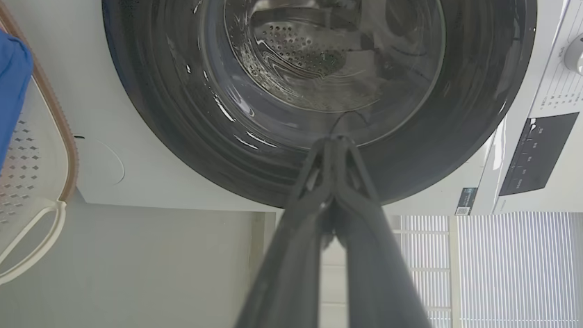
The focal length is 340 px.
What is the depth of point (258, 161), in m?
0.503
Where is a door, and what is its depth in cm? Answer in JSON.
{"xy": [173, 95], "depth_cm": 43.7}
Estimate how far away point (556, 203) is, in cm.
60.6
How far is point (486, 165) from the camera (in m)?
0.531
